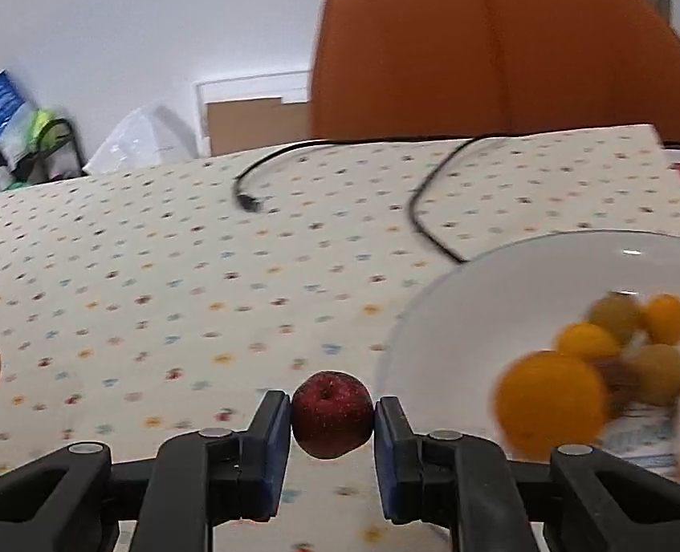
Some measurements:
Q1. How far away from the viewer does the spot at (522, 83) sit? Tell me briefly.
A1. About 645 mm.

Q2. Camera distance of the white plate located at (449, 289)? Tell me briefly.
A2. Close to 265 mm.

Q3. Find which of the small red fruit located at (332, 413) and the spot at (559, 505) lies farther from the camera. Answer in a sentence.
A3. The small red fruit located at (332, 413), it's more distant.

Q4. If I drew a straight line from the white plate located at (449, 289) to the small red fruit located at (332, 413), how long would it be? Answer in a sentence.
A4. I get 146 mm.

Q5. What's the spatial distance between the spot at (559, 505) and the spot at (666, 423)? Answer in a sentence.
A5. The distance is about 170 mm.

